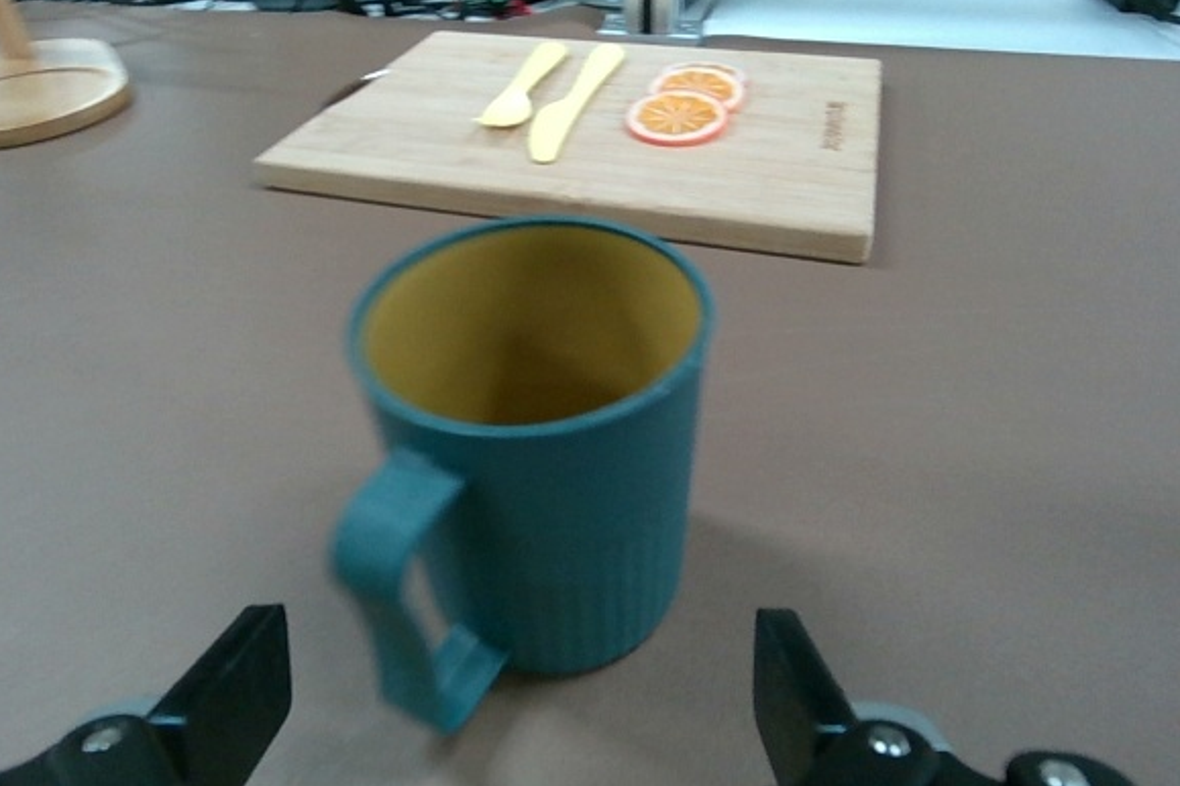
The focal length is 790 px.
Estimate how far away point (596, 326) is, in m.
0.222
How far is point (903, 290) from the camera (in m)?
0.346
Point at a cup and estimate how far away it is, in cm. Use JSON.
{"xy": [532, 448], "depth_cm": 15.3}
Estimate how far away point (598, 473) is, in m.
0.161
